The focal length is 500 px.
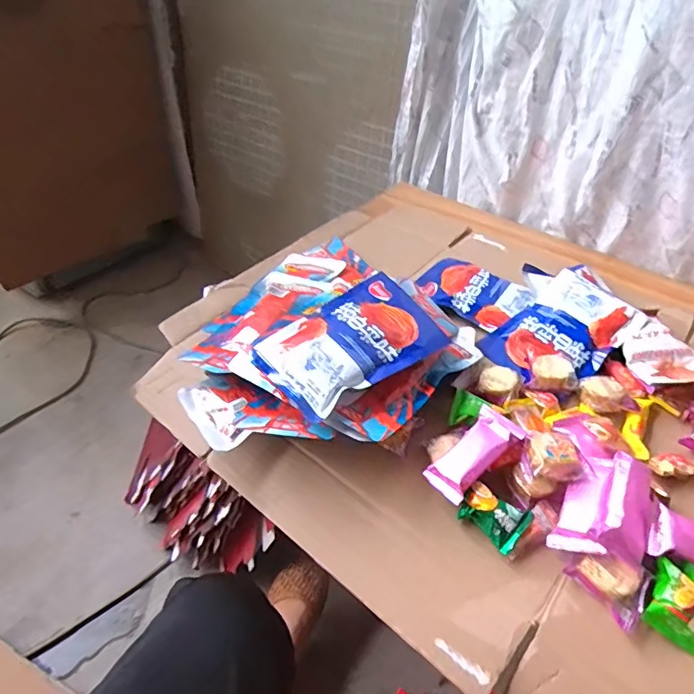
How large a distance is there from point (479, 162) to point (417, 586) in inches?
25.74

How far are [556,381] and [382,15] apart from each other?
131.8 cm

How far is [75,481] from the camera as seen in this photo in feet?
3.554

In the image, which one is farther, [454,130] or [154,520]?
[154,520]

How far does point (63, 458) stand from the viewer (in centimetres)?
106.3

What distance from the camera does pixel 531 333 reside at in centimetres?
59.1

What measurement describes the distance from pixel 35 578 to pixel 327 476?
2.301 feet

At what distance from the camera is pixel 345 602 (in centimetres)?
82.4

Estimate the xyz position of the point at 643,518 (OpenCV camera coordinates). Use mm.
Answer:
(237, 137, 399)

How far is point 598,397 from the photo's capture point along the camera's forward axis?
1.662 ft

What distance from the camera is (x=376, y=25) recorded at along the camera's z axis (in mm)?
1403

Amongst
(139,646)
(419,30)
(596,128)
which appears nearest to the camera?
(139,646)

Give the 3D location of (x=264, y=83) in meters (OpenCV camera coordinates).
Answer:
(-0.215, -0.684, 1.295)

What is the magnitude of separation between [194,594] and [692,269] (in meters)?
0.710

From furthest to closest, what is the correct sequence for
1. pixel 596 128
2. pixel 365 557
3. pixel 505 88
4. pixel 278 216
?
pixel 278 216
pixel 505 88
pixel 596 128
pixel 365 557

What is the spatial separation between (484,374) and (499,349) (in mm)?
65

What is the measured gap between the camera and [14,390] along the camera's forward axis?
1.254 metres

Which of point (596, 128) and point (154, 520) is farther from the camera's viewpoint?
point (154, 520)

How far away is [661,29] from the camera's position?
1.783ft

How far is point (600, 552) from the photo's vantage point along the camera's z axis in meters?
0.392

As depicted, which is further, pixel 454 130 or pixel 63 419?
pixel 63 419

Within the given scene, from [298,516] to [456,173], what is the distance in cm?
64.3

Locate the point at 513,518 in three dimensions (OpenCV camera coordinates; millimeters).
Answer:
(140, 145, 420)
